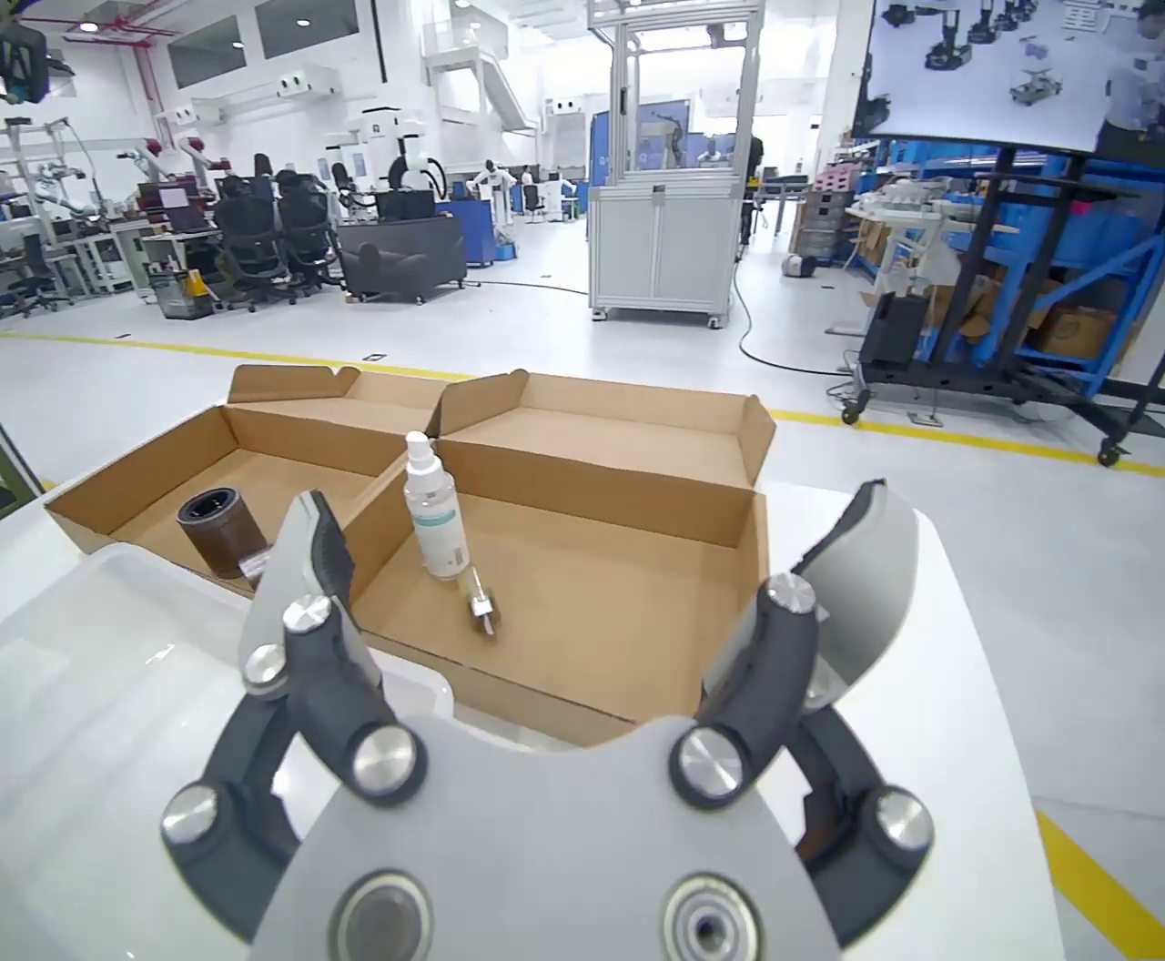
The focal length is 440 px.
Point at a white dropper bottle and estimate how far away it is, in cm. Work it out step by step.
Pixel: (430, 495)
Opposite edges: (409, 510), (457, 499)
Size in pixels = √((457 - 409)² + (510 - 499)²) = 49 px
Real size ≈ 3.7 cm
Distance = focal length × real size / size in pixels = 440 × 3.7 / 49 = 33.2 cm
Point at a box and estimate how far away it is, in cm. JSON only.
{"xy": [621, 579], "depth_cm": 37.7}
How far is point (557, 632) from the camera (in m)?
0.339
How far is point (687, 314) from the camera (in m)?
2.855
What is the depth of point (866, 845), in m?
0.058
